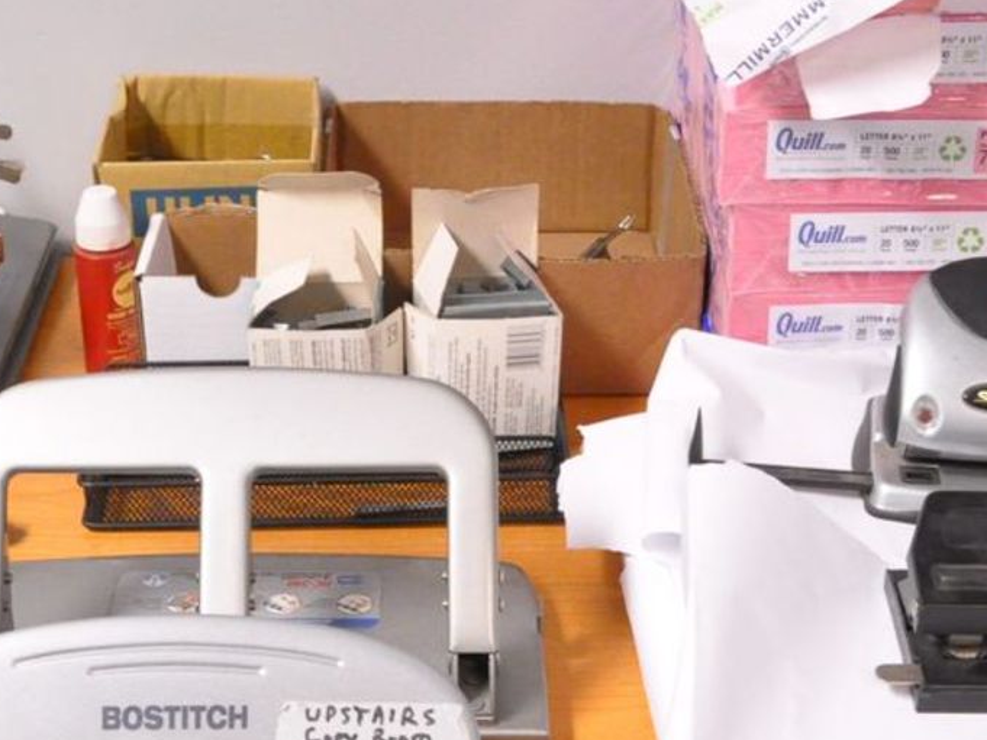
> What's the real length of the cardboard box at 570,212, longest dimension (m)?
Approximately 0.21 m.
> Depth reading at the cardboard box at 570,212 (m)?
Approximately 1.42 m.
